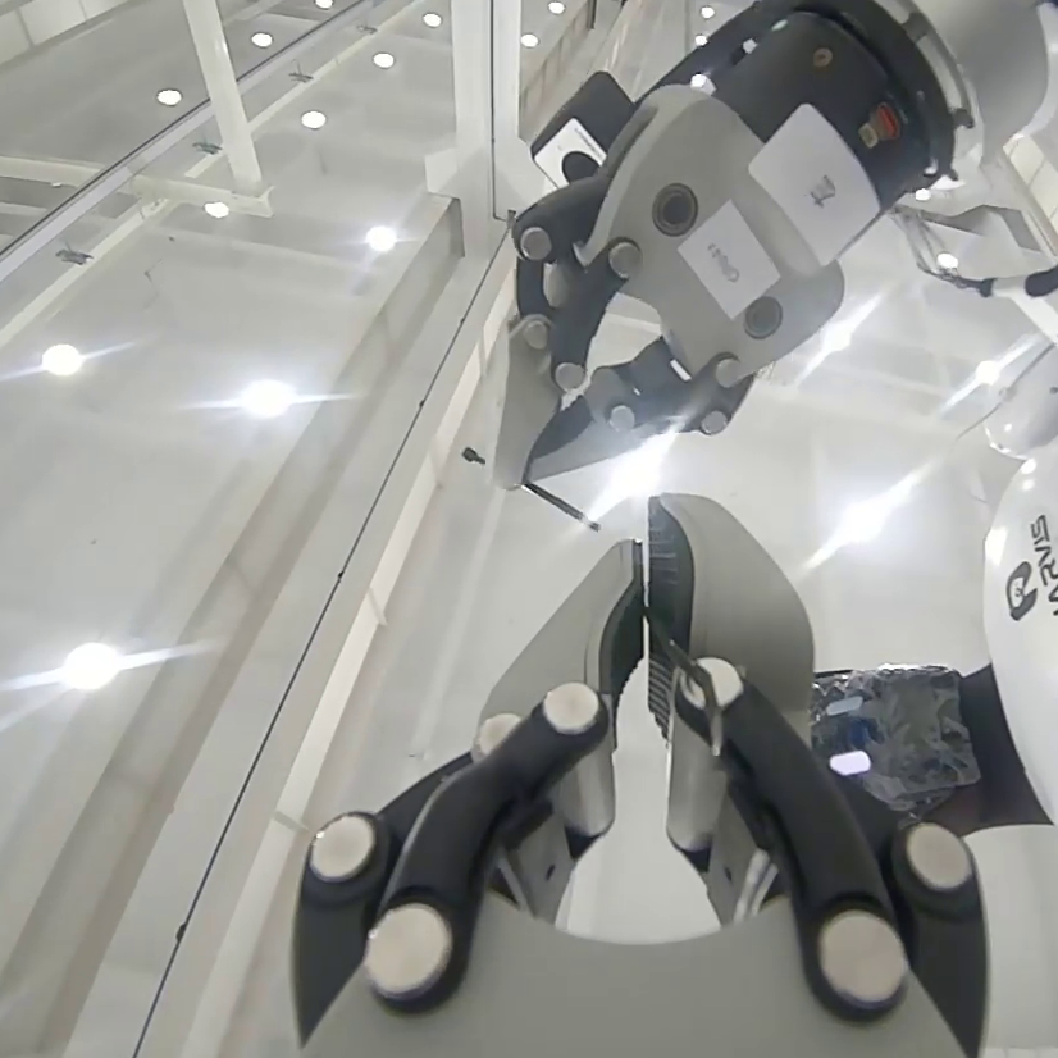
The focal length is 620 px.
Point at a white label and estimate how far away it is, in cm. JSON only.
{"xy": [810, 173], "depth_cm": 15.3}
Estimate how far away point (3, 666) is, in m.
2.912
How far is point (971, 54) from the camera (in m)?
0.137
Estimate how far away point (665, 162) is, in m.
0.150
